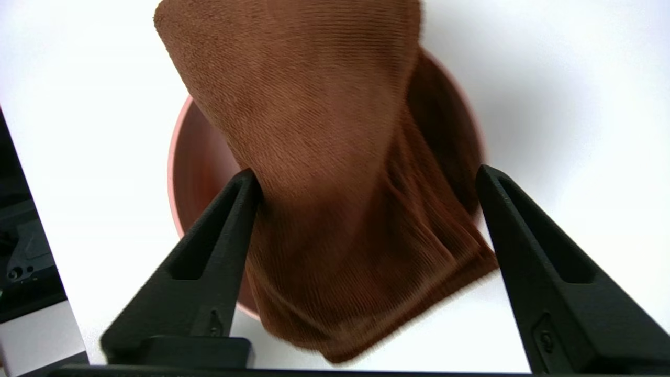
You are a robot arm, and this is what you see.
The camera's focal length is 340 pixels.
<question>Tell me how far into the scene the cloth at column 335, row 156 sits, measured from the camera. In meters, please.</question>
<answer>approx. 0.119 meters</answer>
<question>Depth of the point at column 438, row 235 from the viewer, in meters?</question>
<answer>approx. 0.136 meters</answer>
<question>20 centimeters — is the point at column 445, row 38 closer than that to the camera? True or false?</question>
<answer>false</answer>
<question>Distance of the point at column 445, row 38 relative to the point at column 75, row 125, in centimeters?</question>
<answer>approx. 26.6 centimeters</answer>
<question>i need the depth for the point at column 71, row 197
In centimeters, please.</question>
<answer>approx. 22.8 centimeters</answer>
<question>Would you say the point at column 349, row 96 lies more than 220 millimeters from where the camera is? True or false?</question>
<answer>false</answer>
